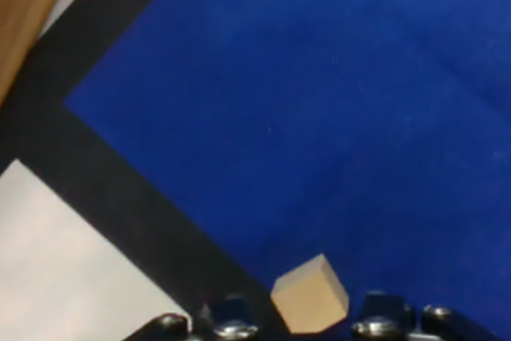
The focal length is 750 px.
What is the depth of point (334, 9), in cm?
26.8
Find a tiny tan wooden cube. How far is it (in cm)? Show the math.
Location: (308, 290)
Edge pixels: (281, 315), (339, 282)
Size in the image = sqrt((339 - 281)**2 + (315 - 282)**2) = 67 px
Actual size ~ 2.3 cm
Distance from the camera = focal length * actual size / size in the image = 750 * 2.3 / 67 = 25.7 cm
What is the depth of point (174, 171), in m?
0.273
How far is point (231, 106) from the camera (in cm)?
27.1
